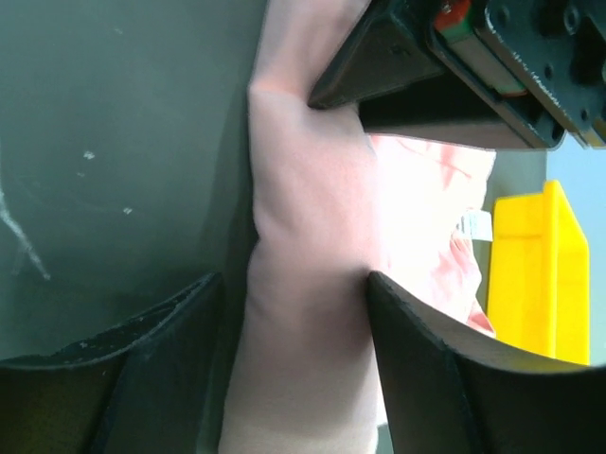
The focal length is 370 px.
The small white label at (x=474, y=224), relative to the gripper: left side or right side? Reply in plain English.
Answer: I'd say right.
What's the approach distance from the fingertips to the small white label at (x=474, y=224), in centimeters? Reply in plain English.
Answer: That'd be 12.8 cm.
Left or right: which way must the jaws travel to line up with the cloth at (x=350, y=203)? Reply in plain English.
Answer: I'm going with right.
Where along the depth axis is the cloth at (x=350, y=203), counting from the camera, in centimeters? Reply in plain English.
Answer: That's 14.7 cm.
